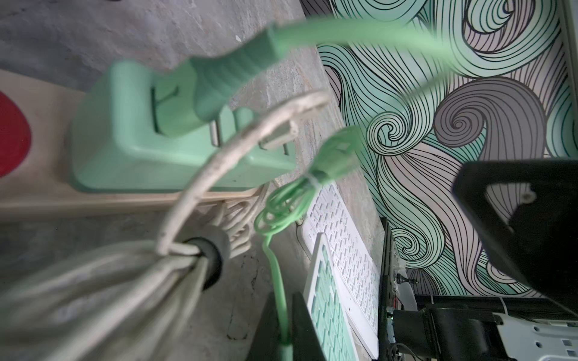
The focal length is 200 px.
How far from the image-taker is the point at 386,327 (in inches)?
13.58

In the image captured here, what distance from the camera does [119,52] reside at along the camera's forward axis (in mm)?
129

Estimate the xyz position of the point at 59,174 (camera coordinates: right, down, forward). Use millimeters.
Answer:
(-83, -4, 74)

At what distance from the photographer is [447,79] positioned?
46.0 centimetres

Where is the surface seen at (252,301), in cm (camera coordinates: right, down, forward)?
(-2.6, 8.7, 16.1)

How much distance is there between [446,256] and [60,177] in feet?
2.614

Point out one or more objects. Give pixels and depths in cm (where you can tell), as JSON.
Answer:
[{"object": "green adapter", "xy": [141, 146], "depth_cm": 5.0}, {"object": "white USB cable", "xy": [219, 162]}]

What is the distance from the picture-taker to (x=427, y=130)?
510 mm

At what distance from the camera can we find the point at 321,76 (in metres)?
0.457

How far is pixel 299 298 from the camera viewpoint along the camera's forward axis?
0.088 meters

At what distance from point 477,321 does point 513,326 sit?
0.128 ft

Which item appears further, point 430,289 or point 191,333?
point 430,289

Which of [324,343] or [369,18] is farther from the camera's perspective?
[369,18]

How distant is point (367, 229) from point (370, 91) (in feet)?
1.099

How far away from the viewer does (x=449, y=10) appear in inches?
16.49

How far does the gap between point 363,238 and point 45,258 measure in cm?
42.4

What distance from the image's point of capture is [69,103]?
0.081 metres

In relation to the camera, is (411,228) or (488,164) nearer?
(488,164)
